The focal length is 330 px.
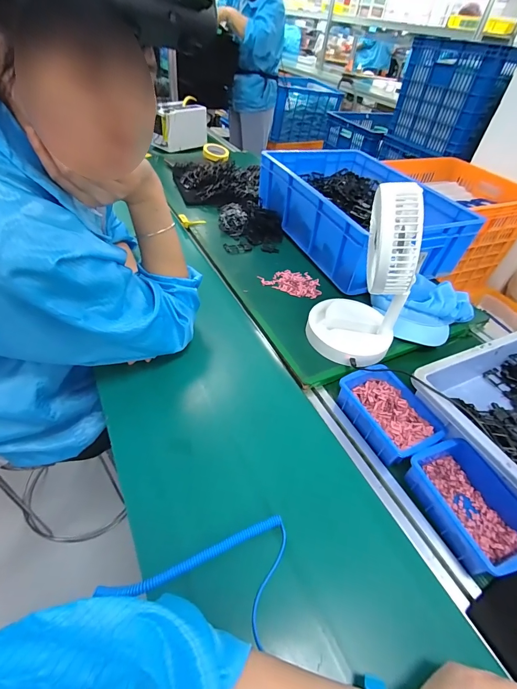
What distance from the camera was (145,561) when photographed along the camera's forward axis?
0.381 m

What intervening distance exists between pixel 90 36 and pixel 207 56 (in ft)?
6.323

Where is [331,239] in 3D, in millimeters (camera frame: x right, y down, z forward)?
(162, -231, 738)

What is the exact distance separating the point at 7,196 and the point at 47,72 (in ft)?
0.393

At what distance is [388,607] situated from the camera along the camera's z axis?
1.187ft

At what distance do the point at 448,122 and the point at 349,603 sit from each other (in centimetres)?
172.3

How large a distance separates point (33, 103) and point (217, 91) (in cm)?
203.7

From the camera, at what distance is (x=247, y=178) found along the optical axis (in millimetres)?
1100

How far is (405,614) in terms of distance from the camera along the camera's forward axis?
36.0 cm

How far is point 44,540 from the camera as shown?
101.6 centimetres

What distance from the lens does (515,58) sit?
1121mm

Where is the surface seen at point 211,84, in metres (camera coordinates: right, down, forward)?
(-0.270, -1.480, 1.897)

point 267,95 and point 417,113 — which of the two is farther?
point 267,95

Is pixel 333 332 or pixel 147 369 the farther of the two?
pixel 333 332

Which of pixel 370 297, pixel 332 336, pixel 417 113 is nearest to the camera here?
pixel 332 336

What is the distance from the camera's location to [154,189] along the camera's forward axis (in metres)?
0.456

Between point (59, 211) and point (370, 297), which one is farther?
point (370, 297)

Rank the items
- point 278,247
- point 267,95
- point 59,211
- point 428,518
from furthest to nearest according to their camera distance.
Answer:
point 267,95 > point 278,247 > point 428,518 > point 59,211

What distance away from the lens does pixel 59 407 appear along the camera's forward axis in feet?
1.797

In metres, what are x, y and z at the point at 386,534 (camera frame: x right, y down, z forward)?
(0.158, 0.234, 0.411)

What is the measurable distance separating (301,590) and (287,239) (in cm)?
77.4

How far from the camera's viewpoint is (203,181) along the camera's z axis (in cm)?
103.1

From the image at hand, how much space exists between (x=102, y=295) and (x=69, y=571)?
1026 millimetres
